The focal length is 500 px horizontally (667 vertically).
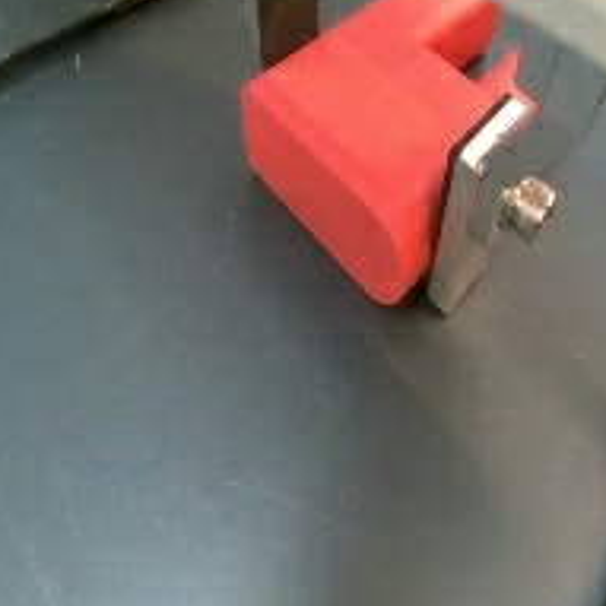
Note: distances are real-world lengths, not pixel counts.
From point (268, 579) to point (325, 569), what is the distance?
1.2 centimetres

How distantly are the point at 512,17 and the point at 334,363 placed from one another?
148 millimetres

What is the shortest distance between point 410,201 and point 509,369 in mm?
41

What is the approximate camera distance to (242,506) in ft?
0.361

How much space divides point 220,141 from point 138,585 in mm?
103

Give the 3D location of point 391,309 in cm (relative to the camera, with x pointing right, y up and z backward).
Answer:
(2.4, -0.1, -13.3)

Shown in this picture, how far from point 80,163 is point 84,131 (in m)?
0.012

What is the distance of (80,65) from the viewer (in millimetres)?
182

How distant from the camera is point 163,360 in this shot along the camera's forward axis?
0.415 ft

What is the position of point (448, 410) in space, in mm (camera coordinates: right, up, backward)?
(36, -20, -120)

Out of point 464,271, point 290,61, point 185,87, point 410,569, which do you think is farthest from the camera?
point 185,87

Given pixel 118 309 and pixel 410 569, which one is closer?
pixel 410 569

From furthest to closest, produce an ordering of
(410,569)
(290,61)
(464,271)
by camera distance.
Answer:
(290,61), (464,271), (410,569)

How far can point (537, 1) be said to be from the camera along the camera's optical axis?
0.062m

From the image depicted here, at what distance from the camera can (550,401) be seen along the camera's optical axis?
12.1 centimetres

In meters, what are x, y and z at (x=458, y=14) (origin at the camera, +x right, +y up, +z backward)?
(0.052, 0.073, -0.161)

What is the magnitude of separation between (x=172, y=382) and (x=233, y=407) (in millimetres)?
16

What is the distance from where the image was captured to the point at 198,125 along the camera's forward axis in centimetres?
16.7

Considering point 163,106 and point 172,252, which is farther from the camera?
point 163,106

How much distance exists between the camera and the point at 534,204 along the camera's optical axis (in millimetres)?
108

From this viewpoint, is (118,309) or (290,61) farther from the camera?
(290,61)

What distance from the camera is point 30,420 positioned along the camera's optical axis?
119 millimetres

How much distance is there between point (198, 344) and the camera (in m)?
0.129
